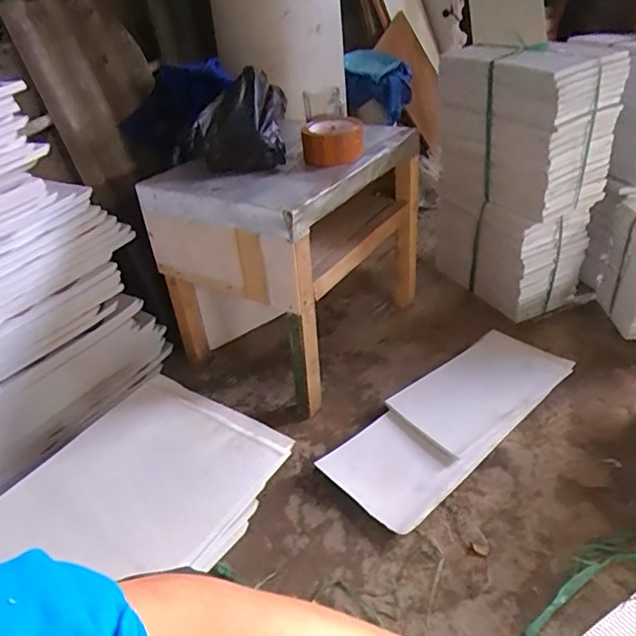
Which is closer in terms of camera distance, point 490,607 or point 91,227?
point 490,607

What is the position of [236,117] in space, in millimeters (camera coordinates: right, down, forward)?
(-141, -348, 906)

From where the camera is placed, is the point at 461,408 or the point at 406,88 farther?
the point at 406,88

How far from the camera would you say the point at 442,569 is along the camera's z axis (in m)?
0.666

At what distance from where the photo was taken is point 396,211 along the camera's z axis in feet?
3.289

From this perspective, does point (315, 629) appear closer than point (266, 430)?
Yes

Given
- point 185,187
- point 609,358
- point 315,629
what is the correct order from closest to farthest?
point 315,629, point 185,187, point 609,358

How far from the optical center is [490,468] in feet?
2.549

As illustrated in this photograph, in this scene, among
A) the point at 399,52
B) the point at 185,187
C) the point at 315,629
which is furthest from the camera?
the point at 399,52

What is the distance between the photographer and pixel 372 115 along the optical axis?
54.41 inches

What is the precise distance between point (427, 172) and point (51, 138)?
973 millimetres

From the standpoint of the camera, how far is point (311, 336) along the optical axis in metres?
0.821

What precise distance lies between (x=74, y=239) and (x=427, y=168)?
3.316 ft

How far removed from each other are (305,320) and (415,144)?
0.412 meters

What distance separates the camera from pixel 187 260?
905 mm

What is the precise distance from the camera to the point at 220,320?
1.025 m

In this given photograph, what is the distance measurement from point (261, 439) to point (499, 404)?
1.293ft

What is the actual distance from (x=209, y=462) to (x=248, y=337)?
0.444 metres

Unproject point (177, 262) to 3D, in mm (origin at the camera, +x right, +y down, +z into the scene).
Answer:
(-248, -97, 917)

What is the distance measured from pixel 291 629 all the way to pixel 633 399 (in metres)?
0.832

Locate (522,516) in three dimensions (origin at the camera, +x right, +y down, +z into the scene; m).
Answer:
(0.279, 0.272, 0.712)

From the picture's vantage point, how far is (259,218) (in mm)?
732

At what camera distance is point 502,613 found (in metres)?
0.621
